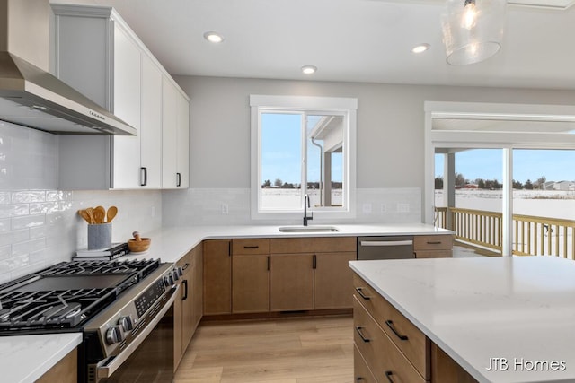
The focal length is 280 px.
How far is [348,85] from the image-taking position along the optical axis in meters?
3.45

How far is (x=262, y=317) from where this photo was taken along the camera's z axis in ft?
9.21

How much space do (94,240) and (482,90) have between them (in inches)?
178

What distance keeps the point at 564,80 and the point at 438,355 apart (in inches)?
169

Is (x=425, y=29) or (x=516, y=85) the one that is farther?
(x=516, y=85)

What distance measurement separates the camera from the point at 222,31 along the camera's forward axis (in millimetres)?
2346

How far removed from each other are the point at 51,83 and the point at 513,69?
409 centimetres

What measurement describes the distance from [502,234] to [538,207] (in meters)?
0.67

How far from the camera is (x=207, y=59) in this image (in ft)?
9.32

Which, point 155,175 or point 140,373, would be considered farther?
point 155,175

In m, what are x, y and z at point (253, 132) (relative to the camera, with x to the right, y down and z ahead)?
(-0.40, -0.71, 3.31)

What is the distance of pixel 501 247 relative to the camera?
3807 millimetres

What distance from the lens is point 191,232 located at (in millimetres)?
2787

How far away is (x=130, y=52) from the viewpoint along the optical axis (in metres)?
1.80

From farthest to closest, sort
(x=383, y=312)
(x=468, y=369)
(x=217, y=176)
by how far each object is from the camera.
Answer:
(x=217, y=176), (x=383, y=312), (x=468, y=369)

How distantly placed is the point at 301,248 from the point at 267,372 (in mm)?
1091

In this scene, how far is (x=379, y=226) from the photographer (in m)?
3.26

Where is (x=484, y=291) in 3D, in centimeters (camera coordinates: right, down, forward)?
(79, 40, 110)

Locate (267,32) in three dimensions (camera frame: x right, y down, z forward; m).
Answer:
(-0.17, -1.36, 2.36)

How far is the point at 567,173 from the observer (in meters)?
3.91

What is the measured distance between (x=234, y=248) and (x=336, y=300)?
1160 mm

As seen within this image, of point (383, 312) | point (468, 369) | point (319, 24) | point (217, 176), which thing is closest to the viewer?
point (468, 369)
